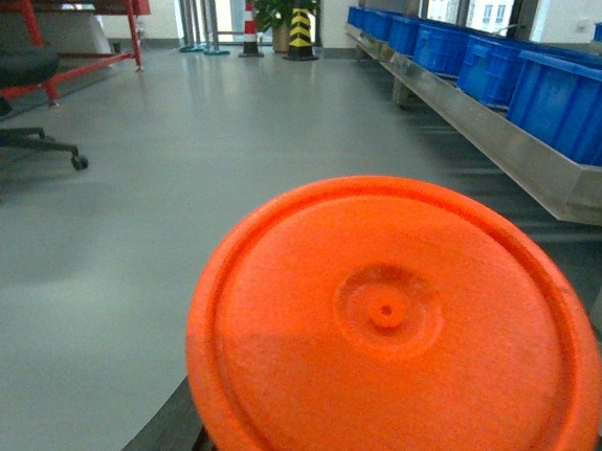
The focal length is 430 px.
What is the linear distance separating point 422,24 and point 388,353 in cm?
196.7

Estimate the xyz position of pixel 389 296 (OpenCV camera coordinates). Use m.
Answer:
(0.015, 0.012, 0.069)

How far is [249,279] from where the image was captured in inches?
2.67

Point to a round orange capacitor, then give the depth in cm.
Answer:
(392,323), 6.8 cm

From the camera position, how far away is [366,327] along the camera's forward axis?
0.224 ft

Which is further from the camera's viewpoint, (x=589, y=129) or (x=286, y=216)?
(x=589, y=129)

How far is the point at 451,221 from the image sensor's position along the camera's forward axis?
69mm

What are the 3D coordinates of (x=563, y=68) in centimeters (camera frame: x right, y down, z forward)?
(51.9, -31.1, 82.6)

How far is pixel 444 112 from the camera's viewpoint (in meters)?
1.39

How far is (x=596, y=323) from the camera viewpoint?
875 millimetres

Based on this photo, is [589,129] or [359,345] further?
[589,129]

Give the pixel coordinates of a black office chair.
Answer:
[6,72]

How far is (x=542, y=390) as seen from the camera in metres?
0.06

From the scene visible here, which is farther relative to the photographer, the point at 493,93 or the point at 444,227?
the point at 493,93

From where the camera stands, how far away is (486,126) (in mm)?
1092

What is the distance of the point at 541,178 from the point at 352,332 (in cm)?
91.6

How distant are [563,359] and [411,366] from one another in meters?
0.02

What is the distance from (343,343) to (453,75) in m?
1.68

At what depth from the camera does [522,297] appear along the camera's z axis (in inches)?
2.54
